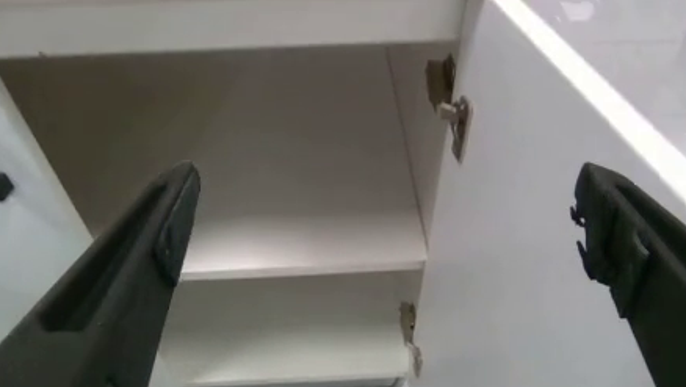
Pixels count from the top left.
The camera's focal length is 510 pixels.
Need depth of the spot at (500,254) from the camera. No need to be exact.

37 centimetres

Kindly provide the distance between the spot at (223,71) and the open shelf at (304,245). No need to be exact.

38 centimetres

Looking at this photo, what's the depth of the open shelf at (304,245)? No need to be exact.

61 centimetres

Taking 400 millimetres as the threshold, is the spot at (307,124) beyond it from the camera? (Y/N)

Y

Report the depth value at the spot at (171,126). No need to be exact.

76 centimetres

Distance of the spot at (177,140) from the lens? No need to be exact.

75 centimetres

